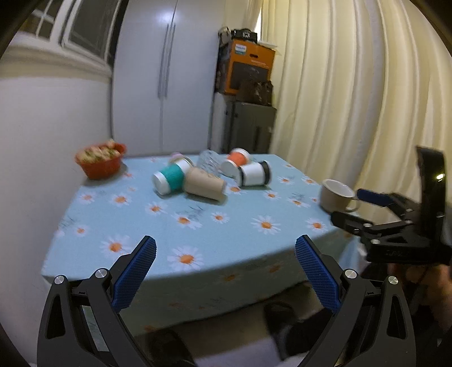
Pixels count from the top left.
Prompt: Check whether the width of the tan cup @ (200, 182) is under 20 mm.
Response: No

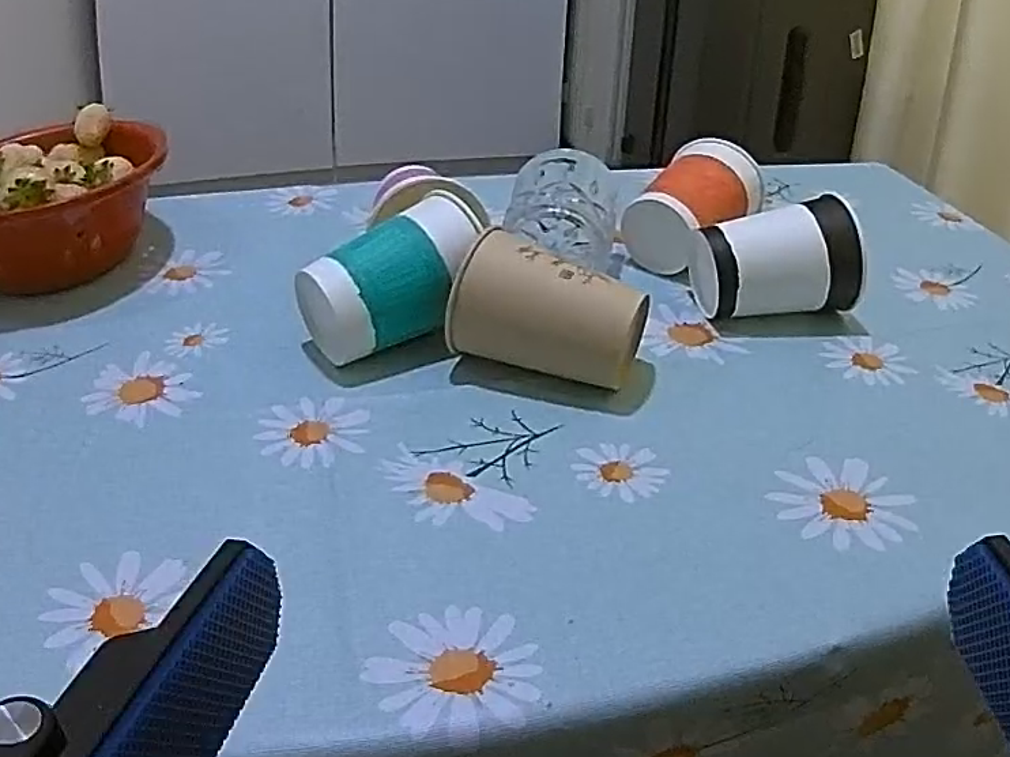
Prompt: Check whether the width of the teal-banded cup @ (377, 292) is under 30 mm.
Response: No

